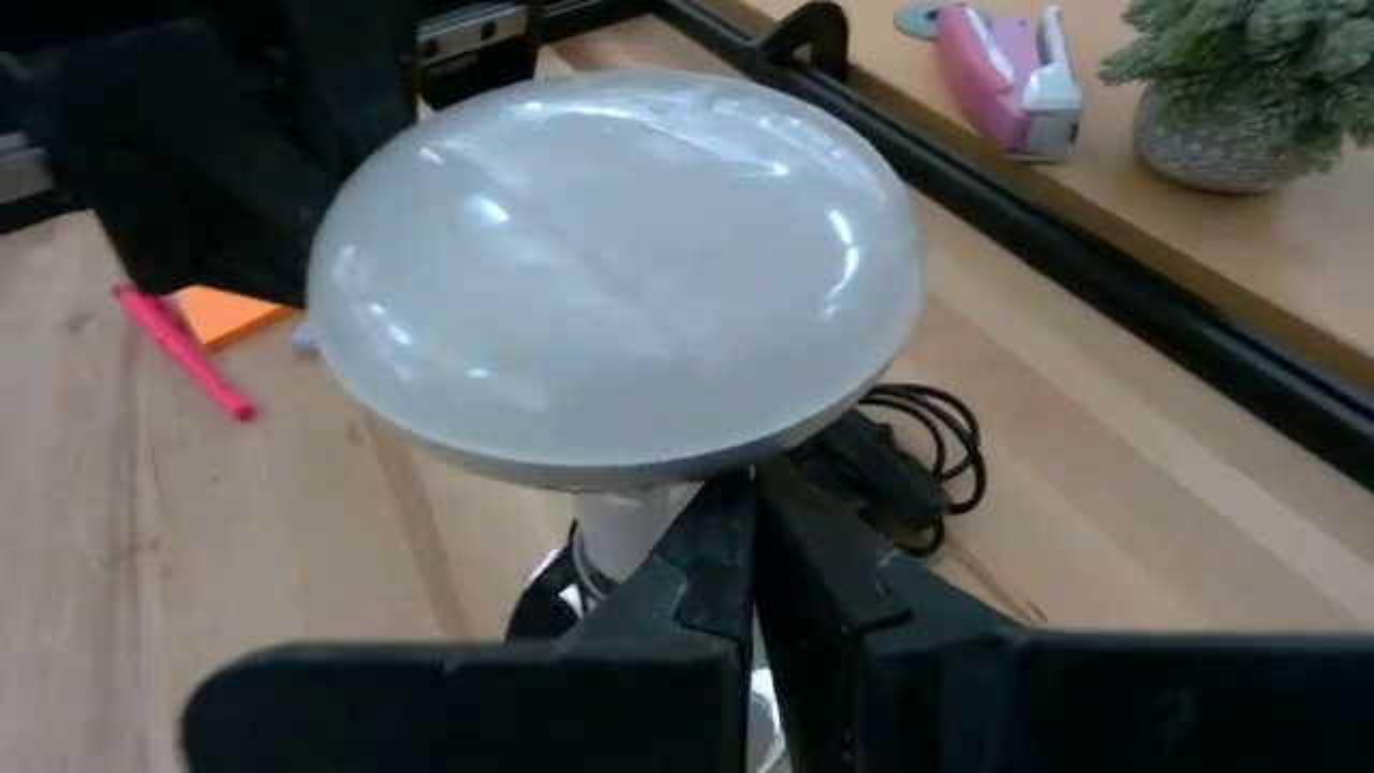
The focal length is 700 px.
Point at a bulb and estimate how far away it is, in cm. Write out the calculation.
Position in the image: (617, 286)
Edge pixels: (311, 314), (919, 245)
Size in the image = sqrt((919 - 311)^2 + (314 - 245)^2) = 612 px
Physical size ≈ 9.0 cm
Depth = focal length * physical size / size in the image = 700 * 9.0 / 612 = 10.3 cm
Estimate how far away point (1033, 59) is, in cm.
43.2
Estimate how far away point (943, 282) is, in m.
0.342
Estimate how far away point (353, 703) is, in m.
0.035
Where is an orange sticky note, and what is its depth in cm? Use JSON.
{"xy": [226, 314], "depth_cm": 34.8}
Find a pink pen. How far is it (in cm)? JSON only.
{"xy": [155, 318], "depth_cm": 34.8}
